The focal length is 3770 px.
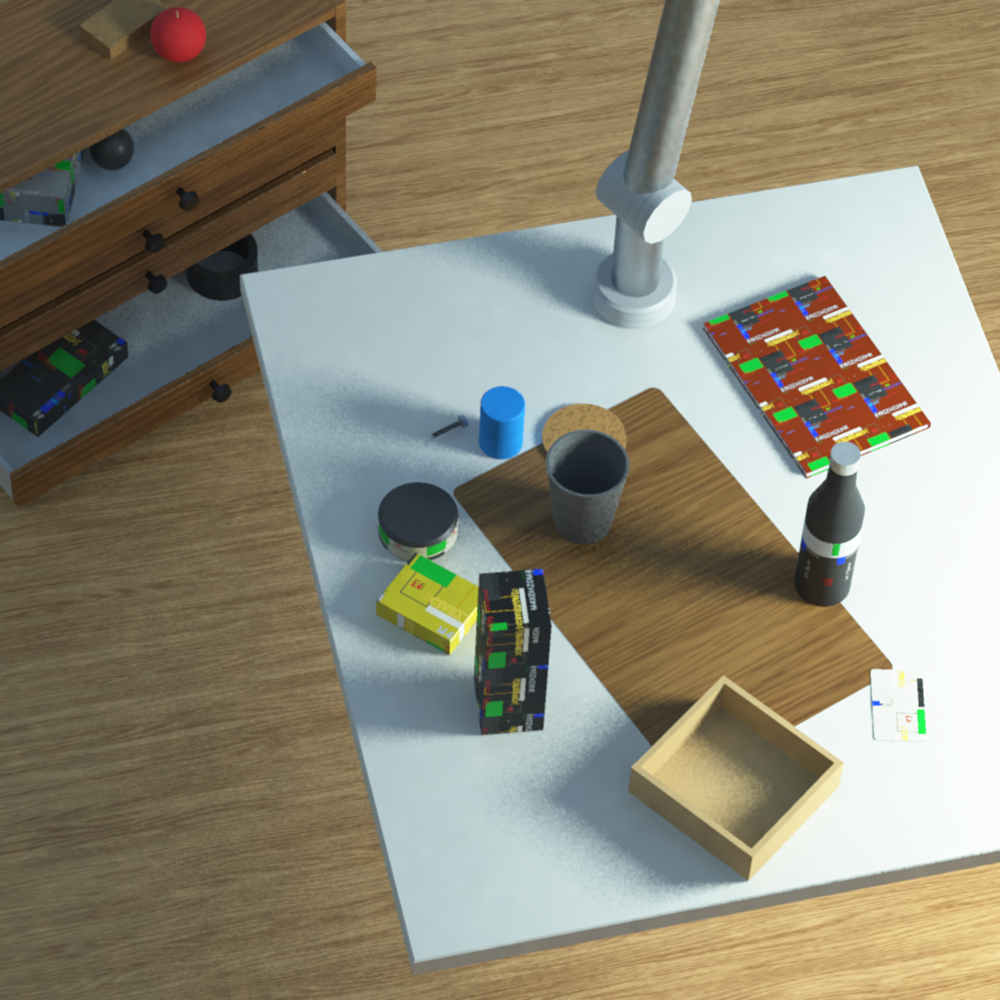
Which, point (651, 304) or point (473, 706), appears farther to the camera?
point (651, 304)

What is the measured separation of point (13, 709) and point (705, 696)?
1197 mm

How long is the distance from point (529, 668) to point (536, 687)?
3.7cm

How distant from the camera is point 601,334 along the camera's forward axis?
13.674 feet

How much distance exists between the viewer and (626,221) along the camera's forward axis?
13.271 ft

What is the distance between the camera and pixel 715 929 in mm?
4560

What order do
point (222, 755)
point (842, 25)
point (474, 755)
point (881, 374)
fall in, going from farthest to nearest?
1. point (842, 25)
2. point (222, 755)
3. point (881, 374)
4. point (474, 755)

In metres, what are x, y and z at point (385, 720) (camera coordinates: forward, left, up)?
(3.864, 0.117, -0.226)

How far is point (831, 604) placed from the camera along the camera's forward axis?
156.00 inches

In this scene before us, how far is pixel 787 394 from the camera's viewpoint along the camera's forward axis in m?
4.12

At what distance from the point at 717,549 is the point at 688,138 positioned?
1.41 metres

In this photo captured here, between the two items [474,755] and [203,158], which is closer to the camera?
[474,755]

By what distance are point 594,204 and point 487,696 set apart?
5.102 ft

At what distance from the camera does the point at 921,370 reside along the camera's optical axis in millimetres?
4153

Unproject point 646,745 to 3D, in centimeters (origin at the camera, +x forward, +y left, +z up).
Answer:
(385.7, -15.0, -25.1)

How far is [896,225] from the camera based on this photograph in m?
4.27

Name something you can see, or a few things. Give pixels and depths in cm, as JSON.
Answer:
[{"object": "book", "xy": [815, 374], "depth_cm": 413.3}, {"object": "tray", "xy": [735, 777], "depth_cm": 383.4}]

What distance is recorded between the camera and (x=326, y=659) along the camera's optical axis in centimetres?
476.9
